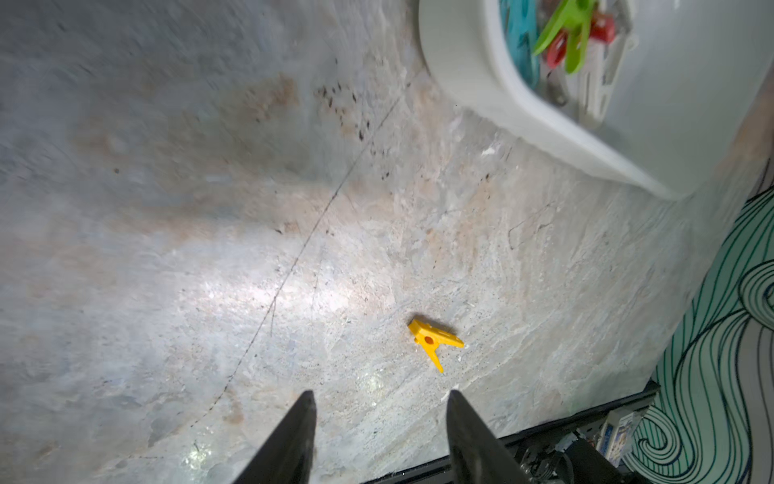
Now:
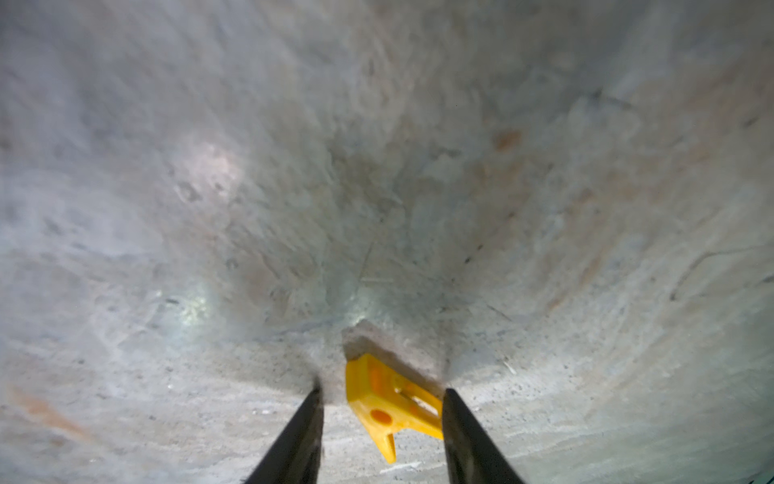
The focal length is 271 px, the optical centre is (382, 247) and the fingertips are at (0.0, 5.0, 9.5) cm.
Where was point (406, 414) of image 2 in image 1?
[438, 336]
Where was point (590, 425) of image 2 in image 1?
[529, 323]
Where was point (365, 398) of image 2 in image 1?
[419, 332]
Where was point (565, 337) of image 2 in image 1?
[483, 280]
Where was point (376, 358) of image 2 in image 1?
[418, 319]
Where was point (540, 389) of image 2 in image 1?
[490, 310]
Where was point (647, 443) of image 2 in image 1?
[571, 324]
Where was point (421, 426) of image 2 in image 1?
[446, 341]
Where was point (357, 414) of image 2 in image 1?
[418, 343]
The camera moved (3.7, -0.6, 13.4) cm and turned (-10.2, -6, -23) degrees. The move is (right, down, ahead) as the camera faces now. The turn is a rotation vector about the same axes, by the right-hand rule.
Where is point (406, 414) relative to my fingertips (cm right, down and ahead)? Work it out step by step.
Same point in image 1: (438, 336)
Lens distortion: small
Without the rotation = (438, 336) rotated by (10.2, 6, 23) degrees = (435, 307)
Shift in y = 307 - 414 = -107 px
Pixels from centre = 307 - 247 = 60 px
Depth = (focal length * move down - pixels from centre * move ahead) / shift = (271 * (-0.6) - 60 * 13.4) / (-107) = (-162.6 - 804) / (-107) = -966.6 / (-107) = 9.0 cm
Right of the camera ≈ 0.8 cm
Down from the camera ≈ 5.2 cm
From the fingertips = (right, down, depth) - fingertips = (0.8, 5.2, 9.0) - (0.0, 5.0, 9.5) = (0.8, 0.2, -0.5) cm
If I closed now, would that point be between the fingertips? yes
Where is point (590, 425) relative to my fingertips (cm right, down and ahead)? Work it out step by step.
Same point in image 1: (529, 323)
Lens distortion: small
Without the rotation = (529, 323) rotated by (10.2, 6, 23) degrees = (525, 333)
Shift in y = 333 - 425 = -92 px
Pixels from centre = 333 - 247 = 86 px
Depth = (focal length * move down - pixels from centre * move ahead) / shift = (271 * (-0.6) - 86 * 13.4) / (-92) = (-162.6 - 1152.4) / (-92) = -1315 / (-92) = 14.3 cm
Right of the camera ≈ 11.1 cm
Down from the camera ≈ 8.9 cm
From the fingertips = (right, down, depth) - fingertips = (11.1, 8.9, 14.3) - (0.0, 5.0, 9.5) = (11.1, 3.9, 4.8) cm
If I closed now, would that point be between the fingertips? no
